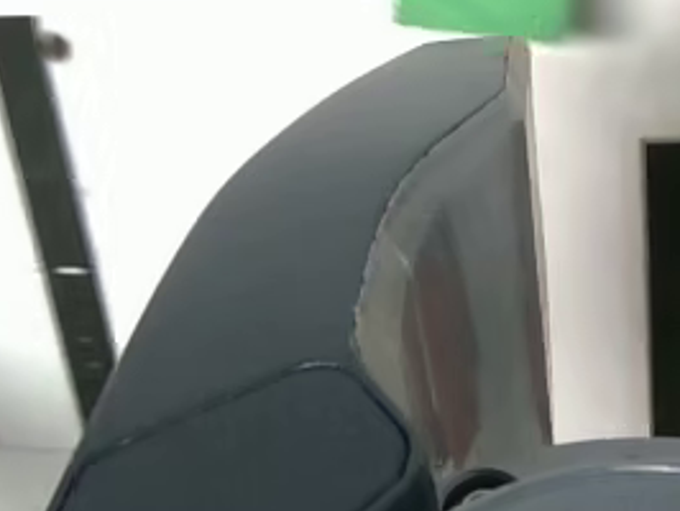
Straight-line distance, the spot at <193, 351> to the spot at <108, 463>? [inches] roughly 0.4 inches
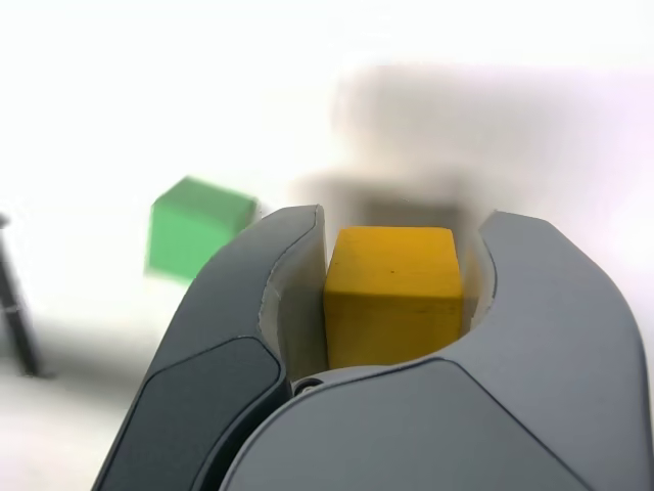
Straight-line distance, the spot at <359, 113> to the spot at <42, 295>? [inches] roughly 9.6 inches
